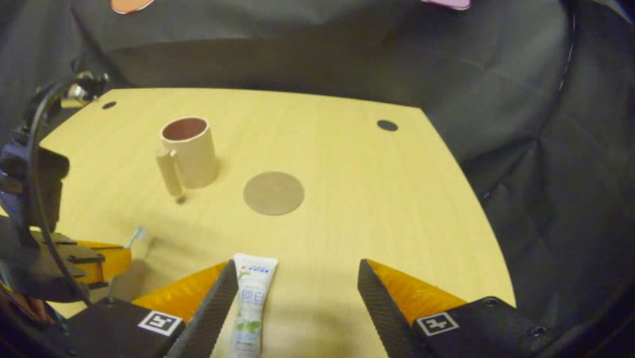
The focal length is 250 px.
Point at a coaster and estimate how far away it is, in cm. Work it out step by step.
Position in the image: (272, 190)
Edge pixels: (243, 193), (303, 193)
Span in the image = 303 - 243 = 60 px
Real span ≈ 9.2 cm
Depth = focal length · real span / span in the image = 250 · 9.2 / 60 = 38.3 cm
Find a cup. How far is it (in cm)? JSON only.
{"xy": [184, 155], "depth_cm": 33.9}
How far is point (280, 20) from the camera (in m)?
0.555
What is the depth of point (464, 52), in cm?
47.5
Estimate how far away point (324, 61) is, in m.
0.621
